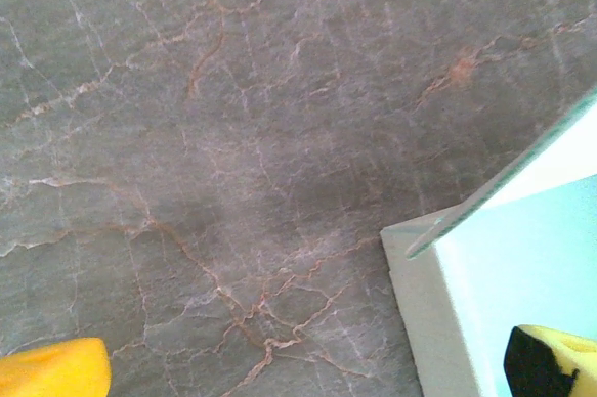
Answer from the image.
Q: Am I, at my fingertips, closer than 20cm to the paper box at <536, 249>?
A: yes
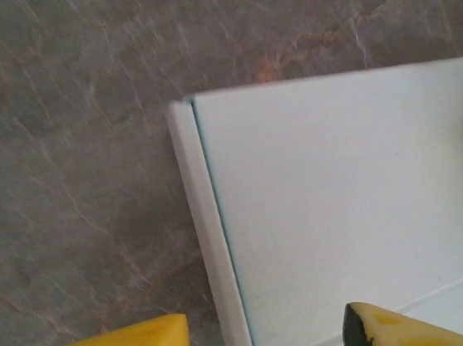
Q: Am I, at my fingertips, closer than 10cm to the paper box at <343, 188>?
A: yes
